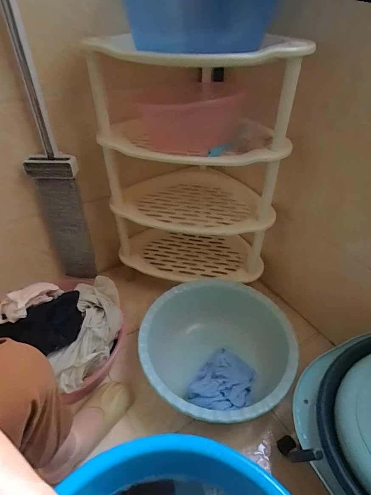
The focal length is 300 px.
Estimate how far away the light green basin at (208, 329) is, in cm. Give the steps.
Edges: (137, 351), (299, 351)
Real size ≈ 41.7 cm
Apparent size = 299 - 137 = 162 px
Depth = focal length × real size / apparent size = 300 × 41.7 / 162 = 77.2 cm
